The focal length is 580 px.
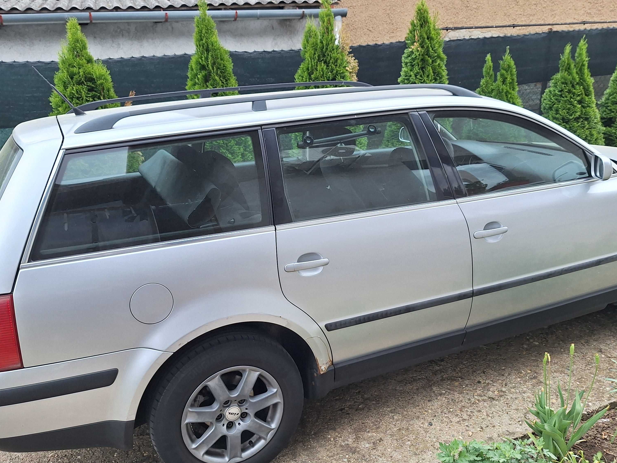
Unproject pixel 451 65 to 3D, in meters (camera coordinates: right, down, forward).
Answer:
(2.07, -2.40, 8.20)

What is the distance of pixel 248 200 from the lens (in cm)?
264

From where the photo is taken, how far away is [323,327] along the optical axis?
274 centimetres

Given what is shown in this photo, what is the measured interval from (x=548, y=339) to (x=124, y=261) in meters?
2.82

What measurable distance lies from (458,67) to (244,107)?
20.3 feet

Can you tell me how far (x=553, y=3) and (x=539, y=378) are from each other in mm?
9035

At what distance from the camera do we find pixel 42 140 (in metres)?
2.44

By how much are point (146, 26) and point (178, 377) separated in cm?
612

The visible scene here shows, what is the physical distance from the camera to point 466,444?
220 centimetres

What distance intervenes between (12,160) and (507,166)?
254cm

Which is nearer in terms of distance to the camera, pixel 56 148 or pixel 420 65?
pixel 56 148

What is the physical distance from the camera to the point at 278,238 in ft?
8.57

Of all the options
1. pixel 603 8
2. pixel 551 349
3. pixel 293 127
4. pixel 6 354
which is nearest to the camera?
pixel 6 354

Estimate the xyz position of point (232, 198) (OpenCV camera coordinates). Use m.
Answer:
(-0.35, -0.15, 2.63)

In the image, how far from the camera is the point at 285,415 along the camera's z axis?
9.06ft

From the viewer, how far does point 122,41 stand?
7.34m

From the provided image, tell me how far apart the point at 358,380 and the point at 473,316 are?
0.72 metres

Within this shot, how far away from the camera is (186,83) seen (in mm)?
6982

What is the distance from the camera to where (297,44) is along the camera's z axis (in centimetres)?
823

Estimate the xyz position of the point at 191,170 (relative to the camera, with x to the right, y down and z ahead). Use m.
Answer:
(-0.53, -0.28, 2.62)

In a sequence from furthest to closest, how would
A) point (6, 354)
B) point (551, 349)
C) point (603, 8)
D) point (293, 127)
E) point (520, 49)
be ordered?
point (603, 8), point (520, 49), point (551, 349), point (293, 127), point (6, 354)

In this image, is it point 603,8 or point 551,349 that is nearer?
point 551,349

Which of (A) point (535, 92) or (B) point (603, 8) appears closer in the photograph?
(A) point (535, 92)
